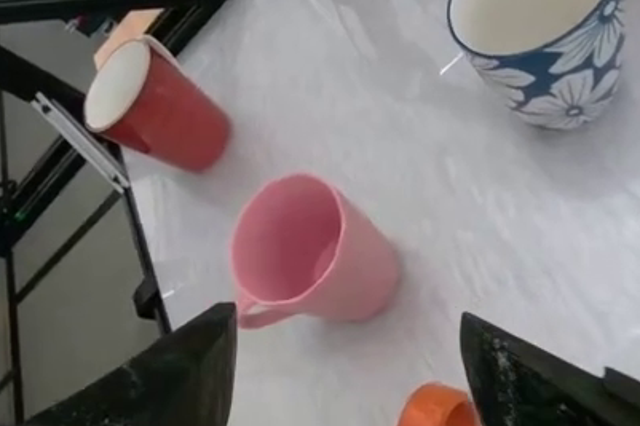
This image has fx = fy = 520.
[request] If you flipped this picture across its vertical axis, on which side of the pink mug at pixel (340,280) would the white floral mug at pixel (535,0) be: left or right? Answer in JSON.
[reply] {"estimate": "left"}
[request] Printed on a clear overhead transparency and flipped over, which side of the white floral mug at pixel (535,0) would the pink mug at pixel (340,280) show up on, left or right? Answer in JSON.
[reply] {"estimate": "right"}
